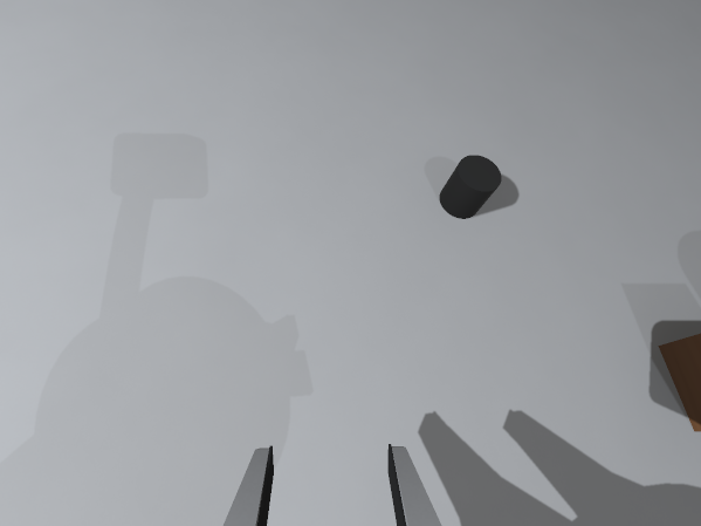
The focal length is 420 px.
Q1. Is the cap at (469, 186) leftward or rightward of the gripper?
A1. Right.

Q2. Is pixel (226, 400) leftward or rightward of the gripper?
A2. Left.

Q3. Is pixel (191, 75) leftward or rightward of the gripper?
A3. Left.

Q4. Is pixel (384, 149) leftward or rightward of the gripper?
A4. Right.

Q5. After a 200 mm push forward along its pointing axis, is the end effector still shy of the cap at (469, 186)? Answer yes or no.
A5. No.

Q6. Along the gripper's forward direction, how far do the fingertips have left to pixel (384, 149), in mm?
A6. 188 mm.

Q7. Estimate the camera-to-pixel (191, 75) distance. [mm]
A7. 289 mm.

